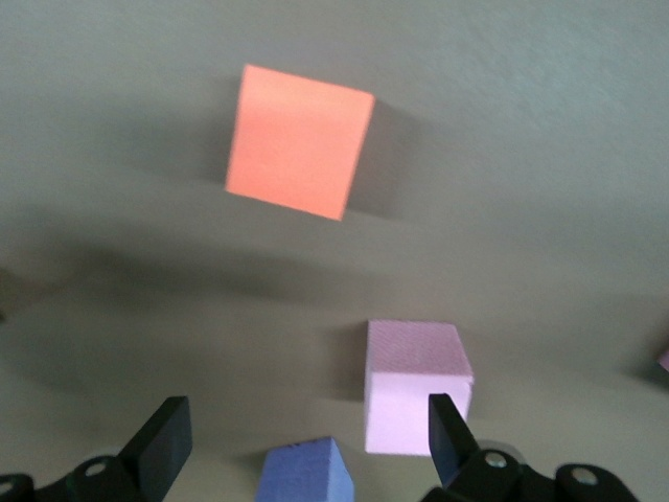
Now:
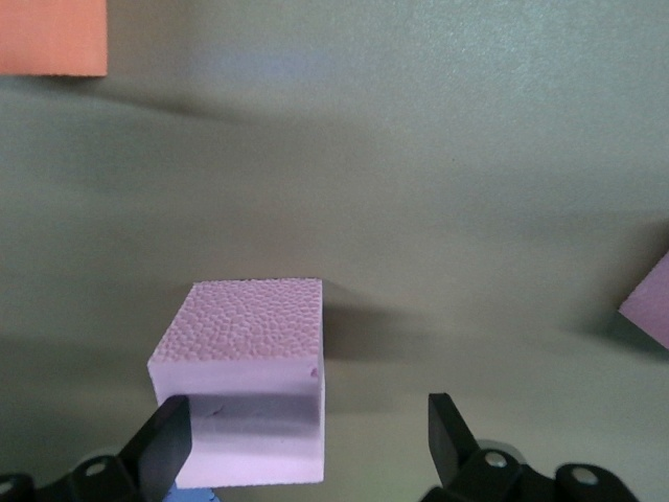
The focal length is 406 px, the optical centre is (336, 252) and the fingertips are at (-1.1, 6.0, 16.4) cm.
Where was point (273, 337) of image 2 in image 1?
[439, 361]
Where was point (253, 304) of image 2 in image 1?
[418, 339]
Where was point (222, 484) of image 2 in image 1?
[394, 451]
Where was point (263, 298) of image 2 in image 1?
[422, 335]
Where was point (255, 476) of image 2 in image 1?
[417, 448]
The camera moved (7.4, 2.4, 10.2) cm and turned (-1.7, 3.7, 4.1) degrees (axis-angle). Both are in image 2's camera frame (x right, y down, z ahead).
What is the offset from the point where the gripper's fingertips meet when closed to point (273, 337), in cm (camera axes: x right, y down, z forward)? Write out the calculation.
Match in image 1: (439, 361)
Lens distortion: small
With the camera's turn undone = (439, 361) rotated by (1.7, -3.7, -4.1) degrees = (418, 340)
Parallax in x = 418 − 273 = 145 px
Pixels from centre = 418 − 336 = 82 px
Depth = (focal length × move right − pixels from centre × move ahead) ÷ parallax = (406 × 7.4 − 82 × 10.2) ÷ 145 = (3004.4 − 836.4) ÷ 145 = 2168 ÷ 145 = 15.0 cm
Right of the camera = (x − centre x) × depth ÷ focal length = (273 − 336) × 15.0 ÷ 406 = -2.3 cm
Down from the camera = (y − centre y) × depth ÷ focal length = (337 − 252) × 15.0 ÷ 406 = 3.1 cm
Offset = (right, down, depth) − fingertips = (-2.3, 3.1, 15.0) − (-1.1, 6.0, 16.4) = (-1.2, -2.9, -1.4) cm
Is that point where the fingertips would close? no
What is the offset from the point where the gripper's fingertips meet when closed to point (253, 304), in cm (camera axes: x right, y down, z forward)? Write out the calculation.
Match in image 1: (418, 339)
Lens distortion: small
With the camera's turn undone = (418, 339) rotated by (1.7, -3.7, -4.1) degrees = (396, 321)
Parallax in x = 396 − 253 = 143 px
Pixels from centre = 396 − 336 = 60 px
Depth = (focal length × move right − pixels from centre × move ahead) ÷ parallax = (406 × 7.4 − 60 × 10.2) ÷ 143 = (3004.4 − 612) ÷ 143 = 2392.4 ÷ 143 = 16.7 cm
Right of the camera = (x − centre x) × depth ÷ focal length = (253 − 336) × 16.7 ÷ 406 = -3.4 cm
Down from the camera = (y − centre y) × depth ÷ focal length = (304 − 252) × 16.7 ÷ 406 = 2.1 cm
Offset = (right, down, depth) − fingertips = (-3.4, 2.1, 16.7) − (-1.1, 6.0, 16.4) = (-2.3, -3.9, 0.3) cm
Is that point where the fingertips would close? no
